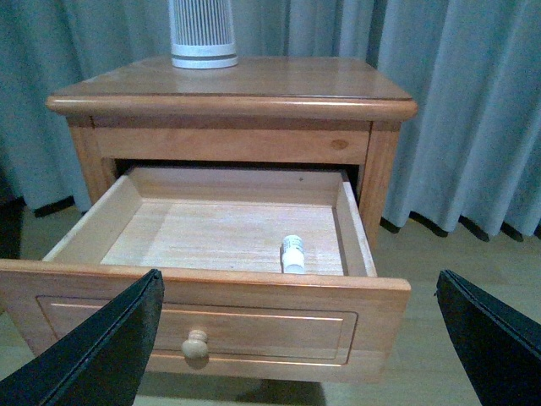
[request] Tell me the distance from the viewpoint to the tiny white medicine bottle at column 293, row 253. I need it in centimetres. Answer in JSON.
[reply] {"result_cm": 38.7}
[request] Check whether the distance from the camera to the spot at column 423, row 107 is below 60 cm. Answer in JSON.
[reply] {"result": false}
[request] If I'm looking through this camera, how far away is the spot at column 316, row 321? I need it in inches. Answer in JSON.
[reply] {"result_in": 11.3}
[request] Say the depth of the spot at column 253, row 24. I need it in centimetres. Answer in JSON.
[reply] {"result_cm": 78.5}
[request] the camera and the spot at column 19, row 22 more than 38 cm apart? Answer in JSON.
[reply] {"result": true}
